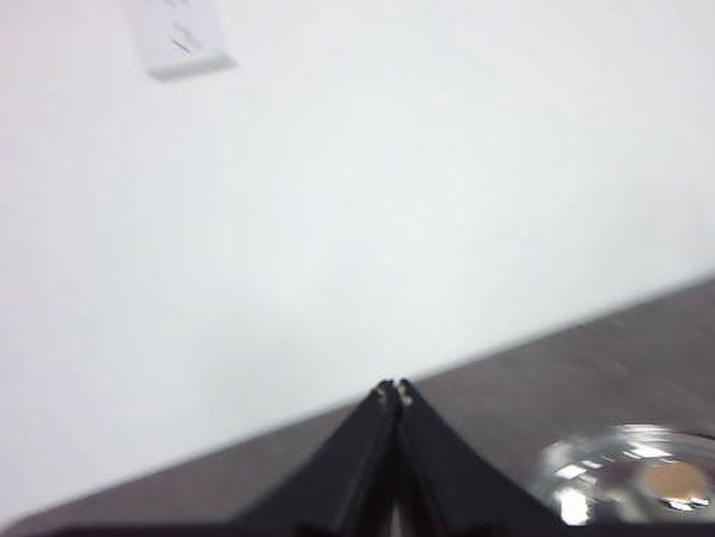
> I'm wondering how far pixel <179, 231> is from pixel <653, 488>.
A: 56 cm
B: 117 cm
A: 56 cm
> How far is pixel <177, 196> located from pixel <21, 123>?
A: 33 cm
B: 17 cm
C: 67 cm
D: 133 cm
B: 17 cm
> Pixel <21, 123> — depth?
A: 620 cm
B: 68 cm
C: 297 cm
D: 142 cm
B: 68 cm
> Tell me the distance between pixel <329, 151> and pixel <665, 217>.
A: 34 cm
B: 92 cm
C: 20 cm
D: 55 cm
D: 55 cm
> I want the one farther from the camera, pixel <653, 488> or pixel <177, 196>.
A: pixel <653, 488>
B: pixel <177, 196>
B: pixel <177, 196>
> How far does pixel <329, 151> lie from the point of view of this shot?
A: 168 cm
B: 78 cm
B: 78 cm
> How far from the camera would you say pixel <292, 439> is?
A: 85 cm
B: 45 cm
A: 85 cm
